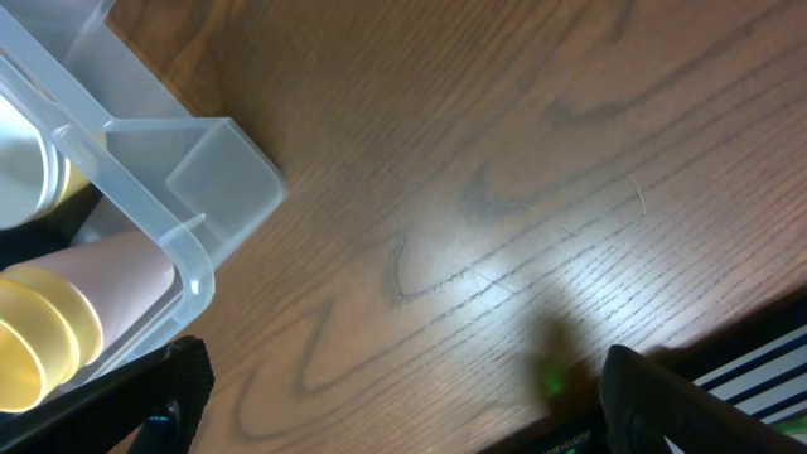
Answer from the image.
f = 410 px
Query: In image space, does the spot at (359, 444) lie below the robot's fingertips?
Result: yes
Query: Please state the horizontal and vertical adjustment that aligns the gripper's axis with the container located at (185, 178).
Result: 16.0 cm left, then 2.3 cm down
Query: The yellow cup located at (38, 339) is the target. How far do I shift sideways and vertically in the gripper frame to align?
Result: 18.6 cm left, then 6.9 cm down
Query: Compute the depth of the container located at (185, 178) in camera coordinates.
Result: 30.2 cm
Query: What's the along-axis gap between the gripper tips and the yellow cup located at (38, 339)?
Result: 9.2 cm
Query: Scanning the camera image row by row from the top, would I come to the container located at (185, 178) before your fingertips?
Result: yes
